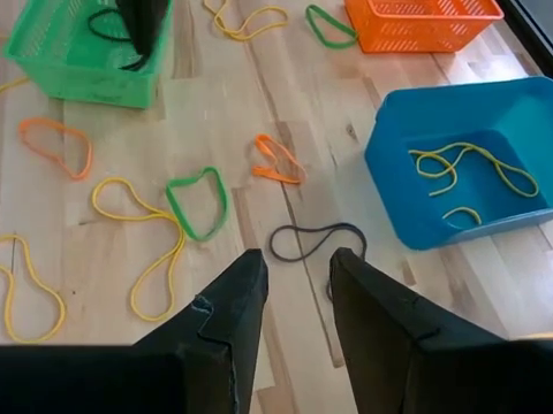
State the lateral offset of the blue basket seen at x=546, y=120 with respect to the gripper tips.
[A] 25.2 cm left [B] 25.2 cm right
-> B
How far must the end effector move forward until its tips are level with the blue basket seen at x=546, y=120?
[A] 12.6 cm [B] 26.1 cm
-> B
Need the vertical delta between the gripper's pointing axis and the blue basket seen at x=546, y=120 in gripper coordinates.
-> 0.7 cm up
